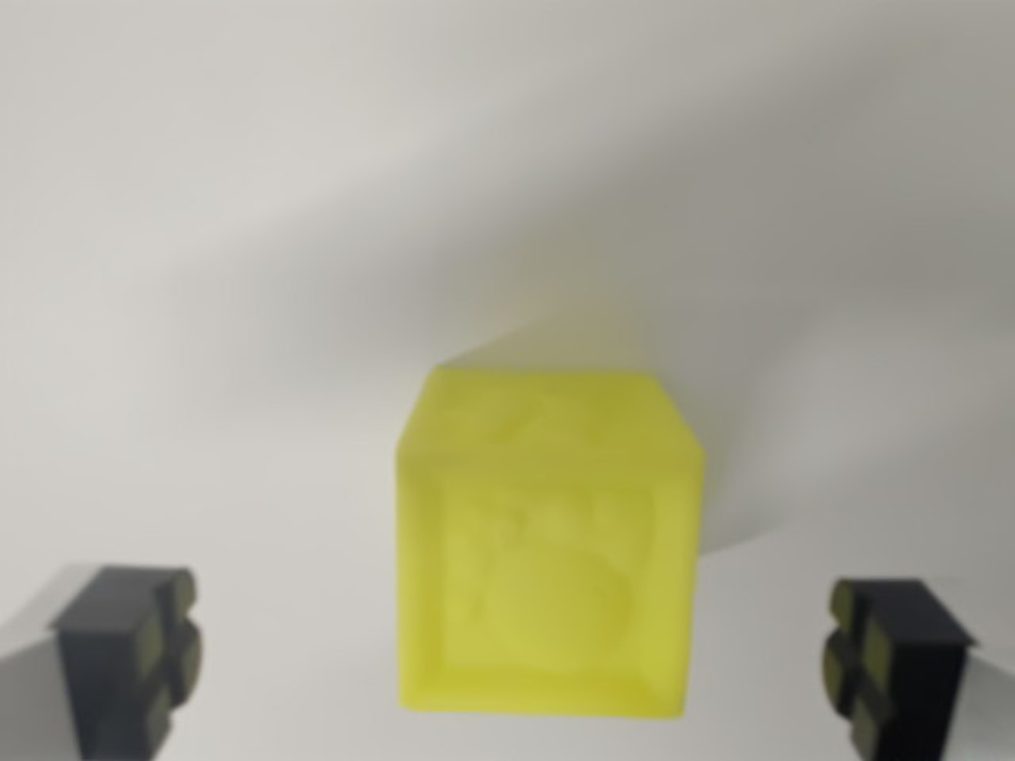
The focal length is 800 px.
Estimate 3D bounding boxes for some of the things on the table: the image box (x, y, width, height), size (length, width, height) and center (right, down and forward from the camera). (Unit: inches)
1. yellow cube block: [398, 368, 306, 349]; [2.1, 2.1, 2.2]; [0.3, 1.2, 6.7] in

